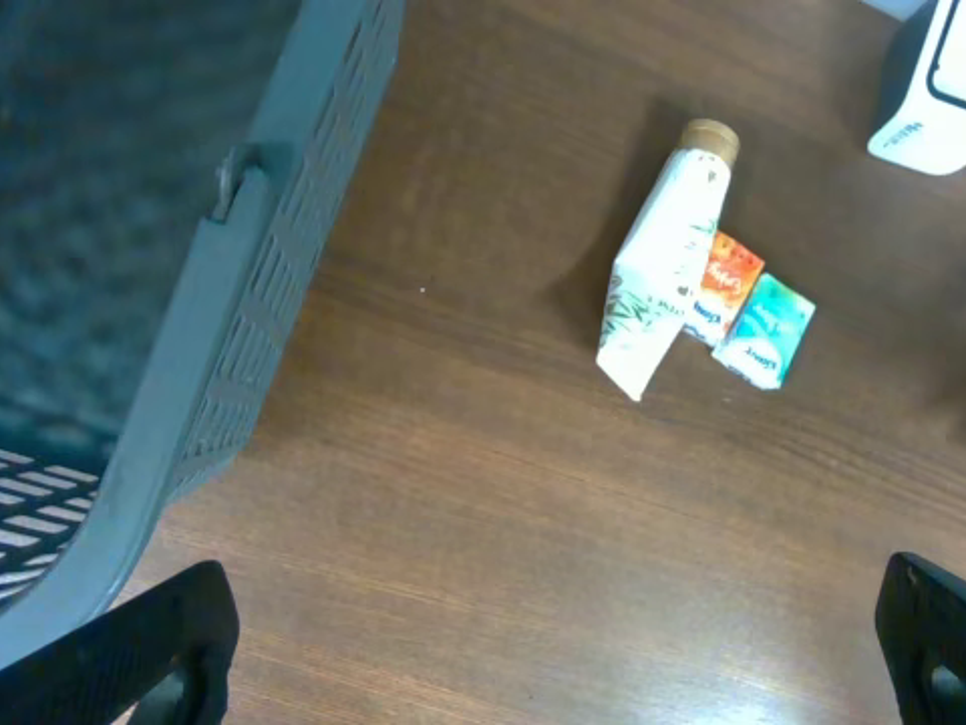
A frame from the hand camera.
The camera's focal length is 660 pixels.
Could the gripper sweep through the whole left half of the photo and hit the white barcode scanner? Answer in JSON. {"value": "no"}
A curtain drawn sideways across the camera's view hides the white barcode scanner sooner than the teal packet at 757,349. Was it drawn from the left or right? Answer in JSON. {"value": "right"}
Which way should the teal packet at 757,349 slide to reach the nearer side edge of the photo, left or right? Answer in JSON. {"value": "right"}
